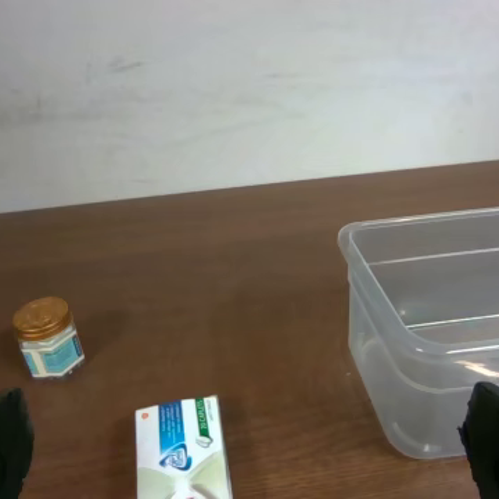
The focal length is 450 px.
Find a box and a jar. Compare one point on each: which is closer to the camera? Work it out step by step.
Box: pixel (182, 451), depth ≈ 24.9 cm
Jar: pixel (43, 319), depth ≈ 32.1 cm
Depths: 24.9 < 32.1
Closer: box
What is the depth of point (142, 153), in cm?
59.9
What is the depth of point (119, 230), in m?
0.541
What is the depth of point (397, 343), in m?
0.220
